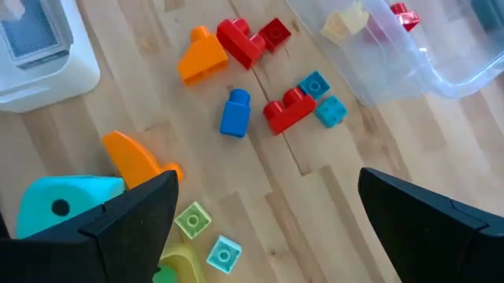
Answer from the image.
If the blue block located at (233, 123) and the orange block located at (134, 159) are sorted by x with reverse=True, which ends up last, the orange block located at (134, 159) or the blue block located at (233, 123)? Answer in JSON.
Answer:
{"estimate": "the orange block"}
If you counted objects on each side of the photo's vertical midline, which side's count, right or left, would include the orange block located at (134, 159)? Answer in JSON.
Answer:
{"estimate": "left"}
